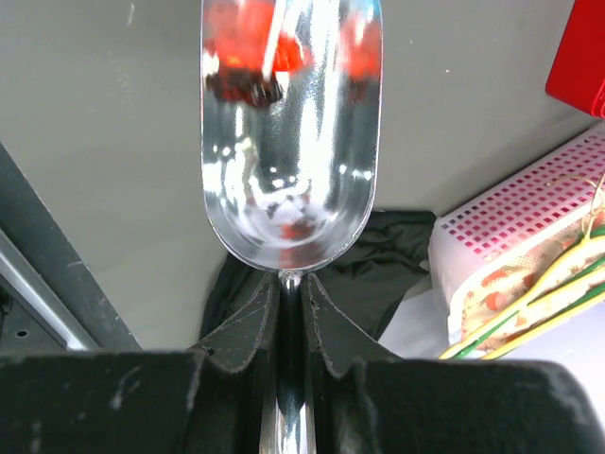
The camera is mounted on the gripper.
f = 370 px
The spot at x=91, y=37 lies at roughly 19.9 cm from the camera.
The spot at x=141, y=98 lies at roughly 22.9 cm from the camera.
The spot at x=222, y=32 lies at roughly 11.2 cm from the camera.
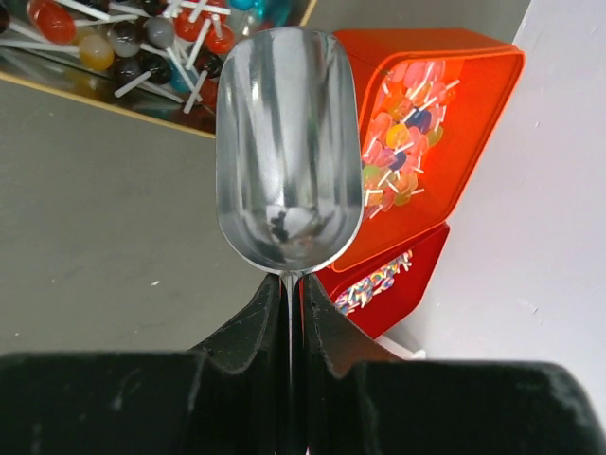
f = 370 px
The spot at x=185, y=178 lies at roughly 24.6 cm from the camera.
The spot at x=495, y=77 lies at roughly 33.2 cm from the camera.
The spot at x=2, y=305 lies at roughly 22.1 cm from the camera.
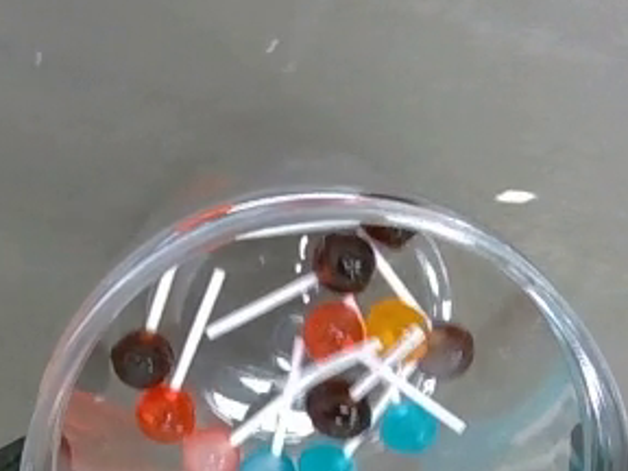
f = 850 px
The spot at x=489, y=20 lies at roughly 21.5 cm from the camera.
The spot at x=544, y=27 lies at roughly 21.6 cm from the camera.
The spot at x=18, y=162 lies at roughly 21.4 cm from the camera.
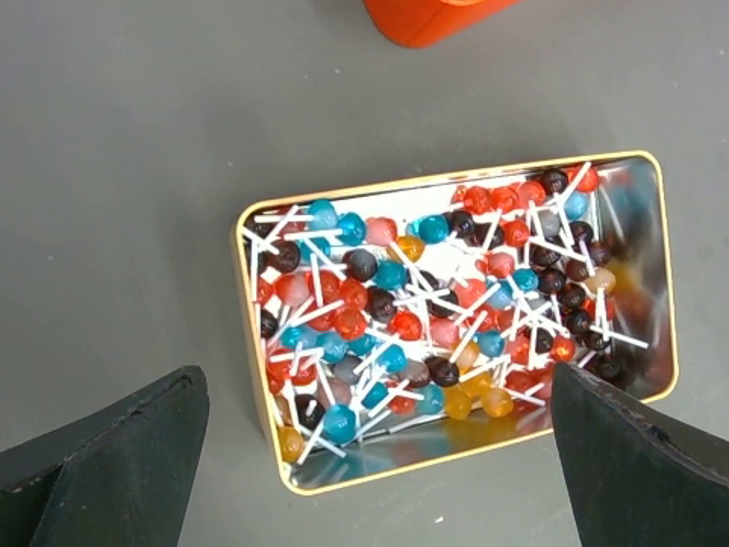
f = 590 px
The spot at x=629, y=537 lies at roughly 9.9 cm from the camera.
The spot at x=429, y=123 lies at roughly 28.8 cm from the camera.
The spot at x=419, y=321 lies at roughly 27.4 cm from the camera.
